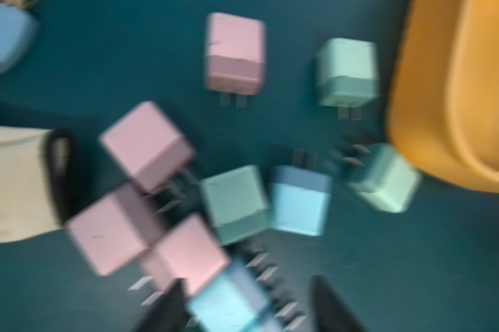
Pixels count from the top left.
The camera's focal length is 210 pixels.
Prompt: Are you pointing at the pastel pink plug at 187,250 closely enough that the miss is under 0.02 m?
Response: Nope.

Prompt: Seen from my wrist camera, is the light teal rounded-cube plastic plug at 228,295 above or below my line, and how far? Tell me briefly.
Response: Should be 0.055 m down.

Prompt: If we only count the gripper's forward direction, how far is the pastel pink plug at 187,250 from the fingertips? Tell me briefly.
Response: Estimated 0.035 m.

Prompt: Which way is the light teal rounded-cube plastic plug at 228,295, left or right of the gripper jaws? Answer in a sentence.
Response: I'd say left.

